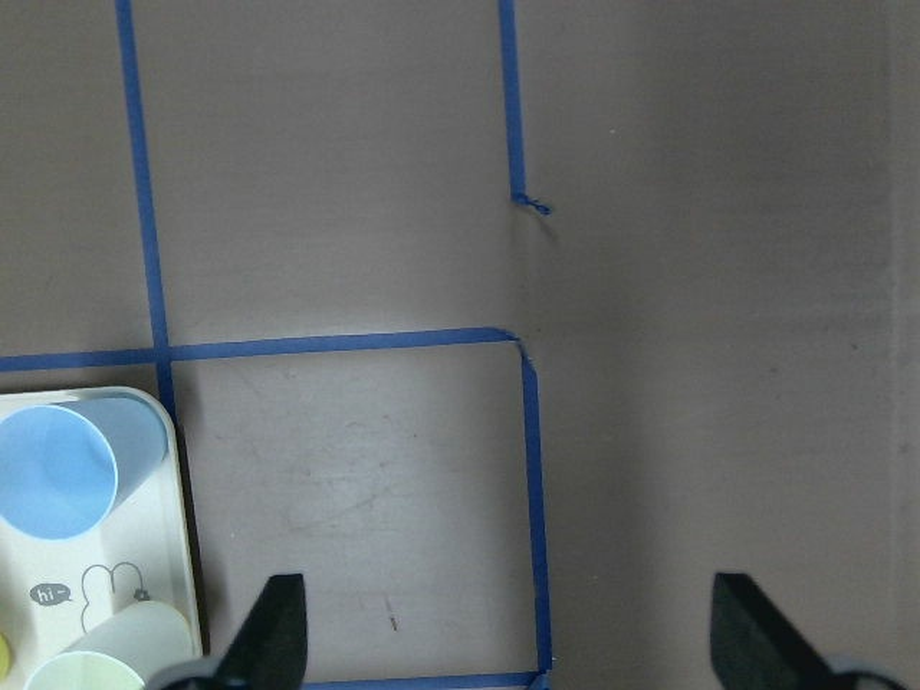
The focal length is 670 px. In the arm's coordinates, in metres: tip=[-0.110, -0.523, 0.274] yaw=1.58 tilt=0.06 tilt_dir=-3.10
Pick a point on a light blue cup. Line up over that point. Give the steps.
Light blue cup: pixel (75, 459)
Spot straight below the gripper: (487, 413)
Gap right in the image ≈ -0.265 m
Gap up in the image ≈ -0.023 m
Image right, in the arm's axes = (cos(yaw), sin(yaw)) = (cos(1.58), sin(1.58)) = (-0.009, 1.000)
Image up, in the arm's axes = (-sin(yaw), cos(yaw)) = (-1.000, -0.009)
Move = gap right * image right + gap up * image up = -0.265 * (-0.009, 1.000) + (-0.023) * (-1.000, -0.009) = (0.025, -0.265) m
New position = tip + move = (-0.110, -0.523) + (0.025, -0.265) = (-0.085, -0.788) m
Distance to move = sqrt(0.025^2 + (-0.265)^2) = 0.266 m
Lined up before the move (within 0.02 m)? 0.266 >= 0.02, so no
